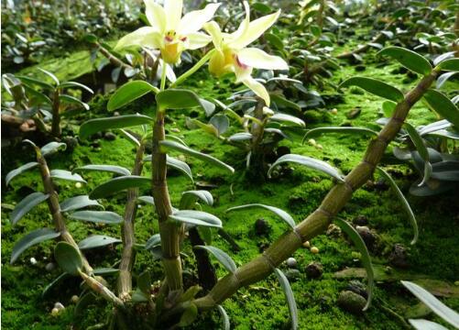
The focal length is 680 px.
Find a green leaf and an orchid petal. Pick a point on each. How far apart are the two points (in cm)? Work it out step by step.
Green leaf: pixel (363, 254), depth ≈ 28.2 cm
Orchid petal: pixel (253, 30), depth ≈ 26.2 cm
Difference across the image ≈ 10.0 cm
Depth difference = 28.2 − 26.2 = 2.0 cm
Distance = √(difference across the image² + depth difference²) = √(10.0² + 2.0²) = 10.2 cm
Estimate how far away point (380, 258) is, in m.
0.359
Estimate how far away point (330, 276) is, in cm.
34.9
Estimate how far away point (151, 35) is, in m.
0.256
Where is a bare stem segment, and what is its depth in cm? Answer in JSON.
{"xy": [321, 212], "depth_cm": 28.5}
